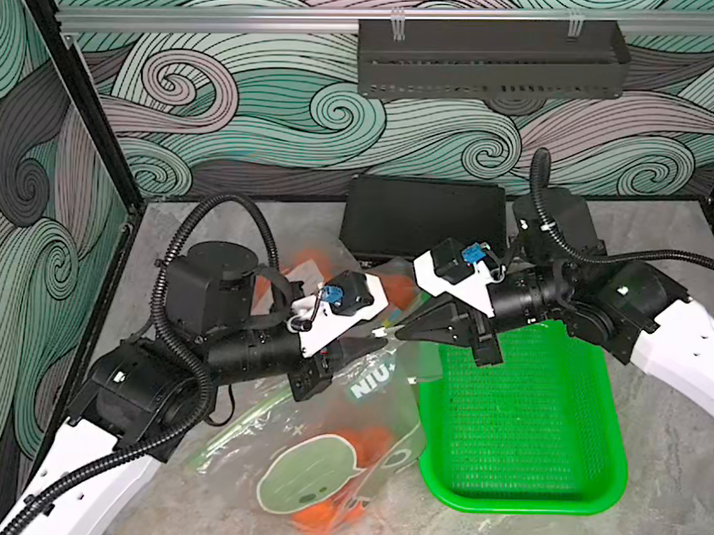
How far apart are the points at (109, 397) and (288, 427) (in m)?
0.218
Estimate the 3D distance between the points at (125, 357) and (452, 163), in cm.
84.8
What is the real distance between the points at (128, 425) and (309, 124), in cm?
79.7
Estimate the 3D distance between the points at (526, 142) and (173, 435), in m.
0.919
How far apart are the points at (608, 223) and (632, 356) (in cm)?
70.8
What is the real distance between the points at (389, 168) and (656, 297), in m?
0.755
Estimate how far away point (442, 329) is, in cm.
62.3
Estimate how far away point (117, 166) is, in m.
1.184
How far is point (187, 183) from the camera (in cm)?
125.2
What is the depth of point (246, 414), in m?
0.618
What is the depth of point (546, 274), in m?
0.607
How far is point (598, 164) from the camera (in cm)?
122.7
